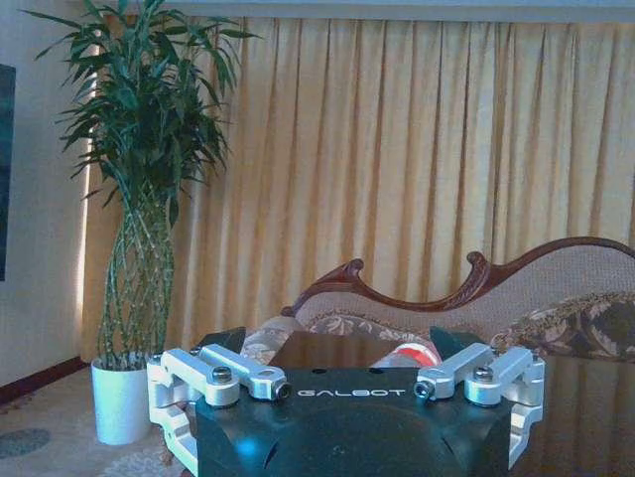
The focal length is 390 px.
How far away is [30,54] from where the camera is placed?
6.739 ft

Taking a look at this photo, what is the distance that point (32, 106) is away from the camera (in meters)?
2.099

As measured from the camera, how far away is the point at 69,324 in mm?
2486

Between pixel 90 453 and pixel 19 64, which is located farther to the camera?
pixel 19 64

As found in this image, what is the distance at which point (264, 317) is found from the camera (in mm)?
2467

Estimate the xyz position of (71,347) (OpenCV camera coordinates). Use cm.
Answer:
(-160.9, 67.3, 251.9)

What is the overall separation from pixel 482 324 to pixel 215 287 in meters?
1.570

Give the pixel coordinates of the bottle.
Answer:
[412, 352]

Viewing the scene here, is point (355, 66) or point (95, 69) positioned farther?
point (355, 66)

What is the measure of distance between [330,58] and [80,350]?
2.493 meters

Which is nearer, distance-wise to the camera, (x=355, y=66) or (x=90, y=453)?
(x=90, y=453)

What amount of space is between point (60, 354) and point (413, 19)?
3.002 m

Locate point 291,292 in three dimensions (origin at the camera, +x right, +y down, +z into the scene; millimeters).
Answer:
(-176, 307, 2456)

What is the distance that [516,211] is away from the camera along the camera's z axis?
2.342 meters

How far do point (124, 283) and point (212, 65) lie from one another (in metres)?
1.469

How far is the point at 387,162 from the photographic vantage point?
7.821 ft

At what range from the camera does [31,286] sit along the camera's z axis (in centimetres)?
218.4

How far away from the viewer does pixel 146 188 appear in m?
1.816
